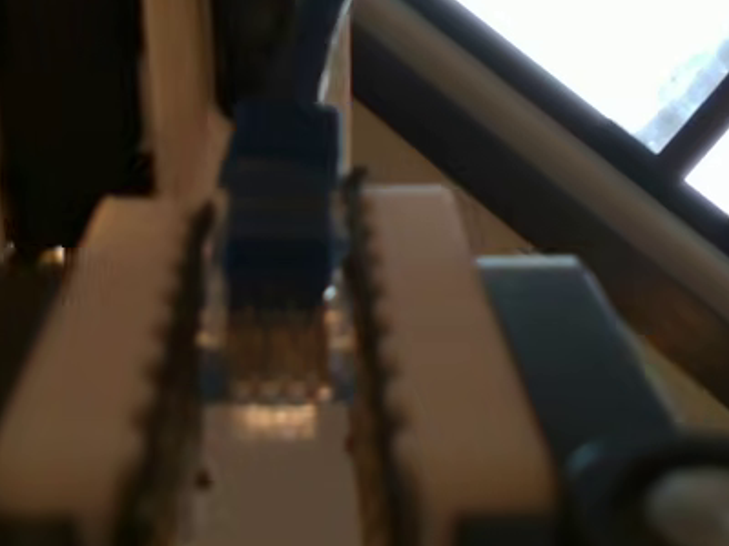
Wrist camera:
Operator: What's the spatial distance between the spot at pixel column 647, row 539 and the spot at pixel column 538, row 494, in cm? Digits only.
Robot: 0.9
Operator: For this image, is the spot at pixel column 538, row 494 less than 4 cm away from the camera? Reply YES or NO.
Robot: NO
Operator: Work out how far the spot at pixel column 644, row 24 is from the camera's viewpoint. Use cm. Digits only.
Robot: 289.5
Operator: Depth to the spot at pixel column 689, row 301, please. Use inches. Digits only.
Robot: 113.3
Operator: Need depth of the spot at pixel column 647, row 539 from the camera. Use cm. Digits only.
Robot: 6.9
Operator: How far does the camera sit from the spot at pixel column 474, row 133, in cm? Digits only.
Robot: 292.5
